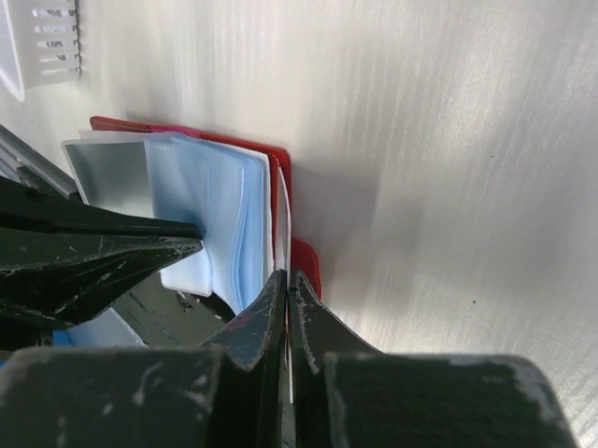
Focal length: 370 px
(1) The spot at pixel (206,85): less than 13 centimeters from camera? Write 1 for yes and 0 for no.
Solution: 0
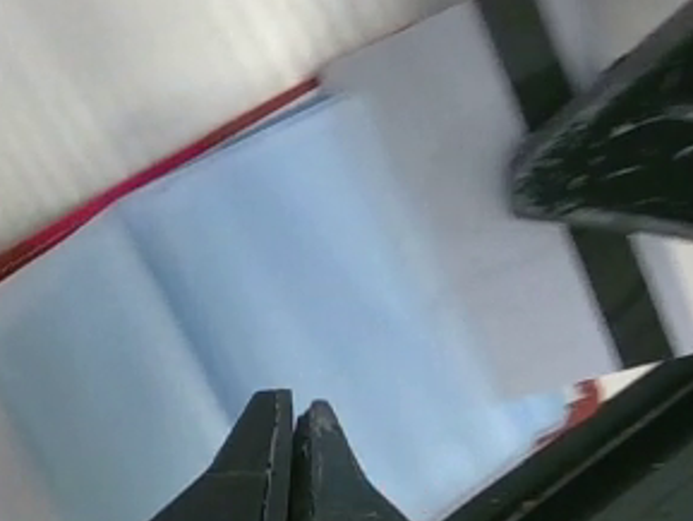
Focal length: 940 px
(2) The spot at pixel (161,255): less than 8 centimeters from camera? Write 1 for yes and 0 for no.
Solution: 0
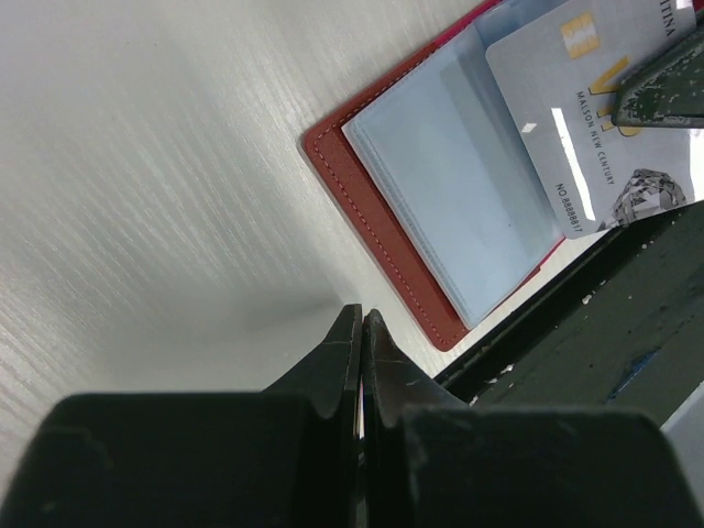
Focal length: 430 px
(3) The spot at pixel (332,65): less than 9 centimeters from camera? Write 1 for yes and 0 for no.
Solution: 0
